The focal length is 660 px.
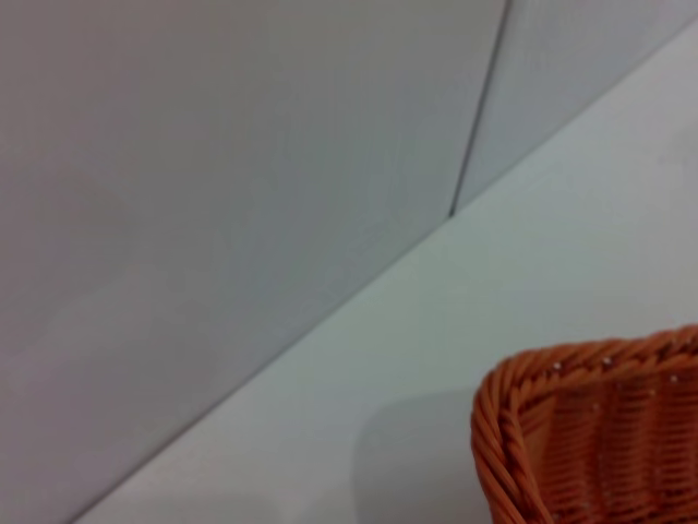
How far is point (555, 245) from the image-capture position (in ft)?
1.231

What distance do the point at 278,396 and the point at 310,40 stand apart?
174mm

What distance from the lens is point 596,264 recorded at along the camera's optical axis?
0.367 meters

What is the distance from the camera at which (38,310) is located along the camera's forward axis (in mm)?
178

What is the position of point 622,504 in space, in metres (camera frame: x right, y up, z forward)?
(0.112, -0.096, 0.268)

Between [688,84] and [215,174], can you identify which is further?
[688,84]

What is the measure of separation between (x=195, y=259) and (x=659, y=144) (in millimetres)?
342

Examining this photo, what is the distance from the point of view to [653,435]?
0.869ft

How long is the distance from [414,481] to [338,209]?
0.121m

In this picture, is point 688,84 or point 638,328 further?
point 688,84

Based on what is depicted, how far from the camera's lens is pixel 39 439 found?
21.7cm

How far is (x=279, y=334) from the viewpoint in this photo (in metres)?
0.305

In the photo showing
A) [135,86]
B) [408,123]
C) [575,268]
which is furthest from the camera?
[575,268]

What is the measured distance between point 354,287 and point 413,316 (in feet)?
0.110

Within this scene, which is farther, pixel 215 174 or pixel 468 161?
pixel 468 161

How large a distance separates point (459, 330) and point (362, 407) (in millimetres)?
67

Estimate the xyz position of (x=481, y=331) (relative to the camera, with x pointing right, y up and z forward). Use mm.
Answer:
(71, -34, 336)

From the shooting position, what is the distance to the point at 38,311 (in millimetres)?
178

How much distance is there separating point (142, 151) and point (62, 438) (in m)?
0.114

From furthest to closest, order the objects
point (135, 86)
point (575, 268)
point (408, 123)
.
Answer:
point (575, 268), point (408, 123), point (135, 86)

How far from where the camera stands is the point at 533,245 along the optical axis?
374mm

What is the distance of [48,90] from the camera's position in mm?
139

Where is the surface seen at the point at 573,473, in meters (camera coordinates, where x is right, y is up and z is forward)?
(0.092, -0.083, 0.266)
